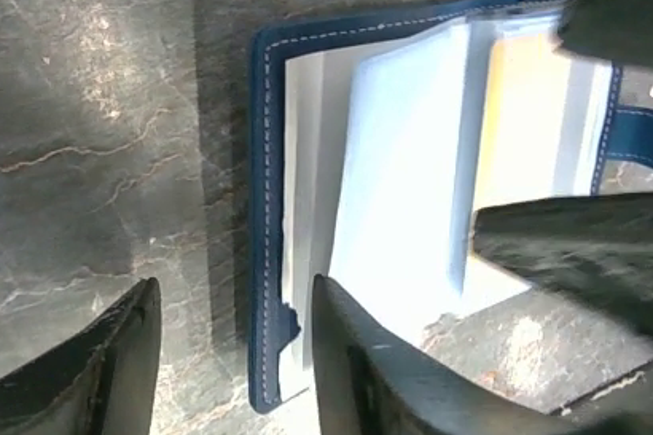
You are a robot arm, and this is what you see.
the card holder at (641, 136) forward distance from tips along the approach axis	0.09 meters
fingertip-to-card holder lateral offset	right: 0.15 meters
